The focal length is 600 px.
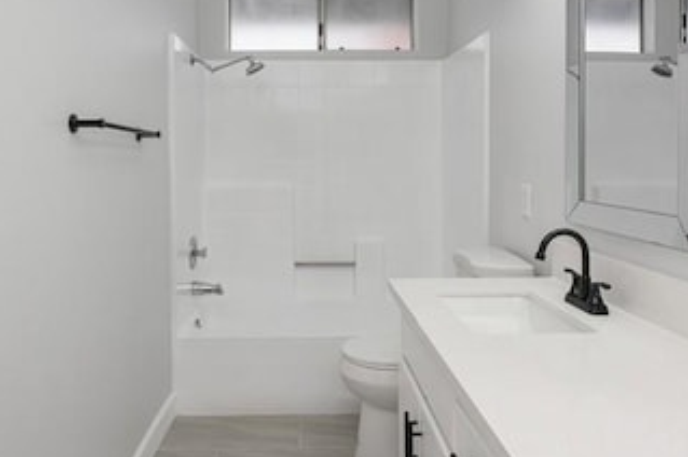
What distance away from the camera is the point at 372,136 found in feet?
12.7

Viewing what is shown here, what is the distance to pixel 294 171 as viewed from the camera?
383 cm

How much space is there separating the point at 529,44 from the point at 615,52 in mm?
684

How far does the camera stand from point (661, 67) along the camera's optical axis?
156cm

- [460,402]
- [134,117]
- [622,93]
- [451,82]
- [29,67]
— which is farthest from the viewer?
[451,82]

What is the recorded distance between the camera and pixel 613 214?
179 cm

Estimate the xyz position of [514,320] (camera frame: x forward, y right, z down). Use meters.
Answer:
(1.93, 0.52, 0.28)

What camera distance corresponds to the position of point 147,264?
2545 mm

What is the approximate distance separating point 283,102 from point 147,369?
191 cm

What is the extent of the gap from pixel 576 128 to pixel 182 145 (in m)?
1.96

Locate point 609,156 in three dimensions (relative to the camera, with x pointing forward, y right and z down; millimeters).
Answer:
(1835, 770, -216)

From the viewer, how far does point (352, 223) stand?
153 inches

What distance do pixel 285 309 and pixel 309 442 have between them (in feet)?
3.69

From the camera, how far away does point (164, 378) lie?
2.87 m

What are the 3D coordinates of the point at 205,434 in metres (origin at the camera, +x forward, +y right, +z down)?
(2.87, -0.67, 0.97)

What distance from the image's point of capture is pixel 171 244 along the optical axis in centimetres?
293

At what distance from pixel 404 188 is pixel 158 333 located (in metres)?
1.86

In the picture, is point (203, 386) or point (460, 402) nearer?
point (460, 402)

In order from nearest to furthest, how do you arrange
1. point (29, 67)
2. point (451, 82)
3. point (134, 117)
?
point (29, 67), point (134, 117), point (451, 82)

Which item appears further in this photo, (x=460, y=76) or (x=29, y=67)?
(x=460, y=76)

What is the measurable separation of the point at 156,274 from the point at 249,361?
2.27ft

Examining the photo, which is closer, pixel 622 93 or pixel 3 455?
pixel 3 455

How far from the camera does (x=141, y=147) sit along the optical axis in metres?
2.41
